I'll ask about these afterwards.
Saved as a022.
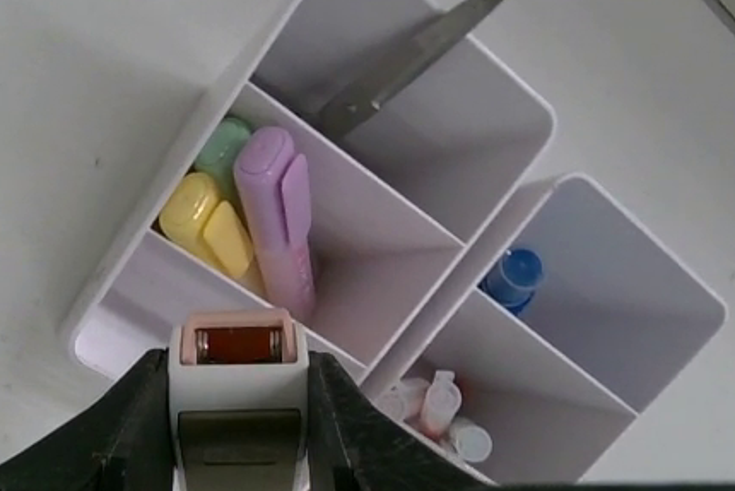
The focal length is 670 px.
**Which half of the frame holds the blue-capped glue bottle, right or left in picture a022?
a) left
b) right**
b)

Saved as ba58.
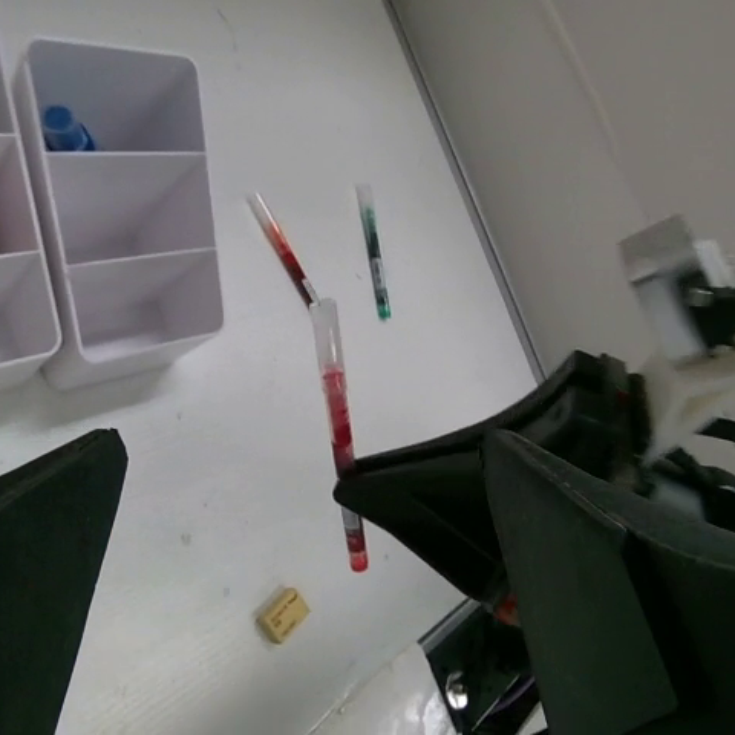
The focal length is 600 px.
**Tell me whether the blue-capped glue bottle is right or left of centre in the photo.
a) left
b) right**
a)

